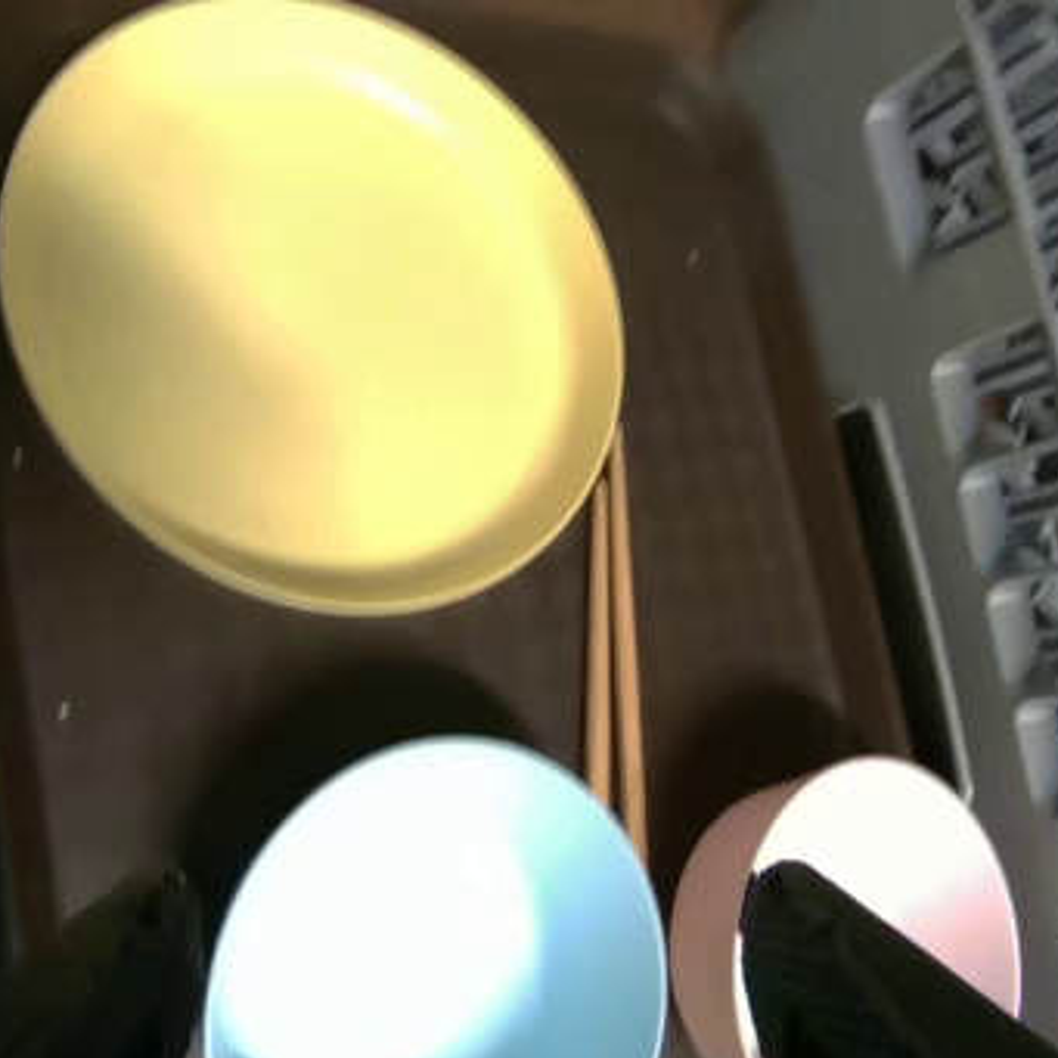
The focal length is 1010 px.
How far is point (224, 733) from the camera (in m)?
0.270
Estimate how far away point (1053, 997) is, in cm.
32.6
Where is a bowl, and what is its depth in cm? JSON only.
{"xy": [442, 950], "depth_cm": 28.1}
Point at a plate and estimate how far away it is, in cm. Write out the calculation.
Location: (311, 296)
Endpoints: (4, 307), (615, 307)
Size in the image = 615 - 4 = 611 px
Actual size ≈ 18.2 cm
Distance = focal length × actual size / size in the image = 1010 × 18.2 / 611 = 30.1 cm
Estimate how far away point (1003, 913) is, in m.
0.321
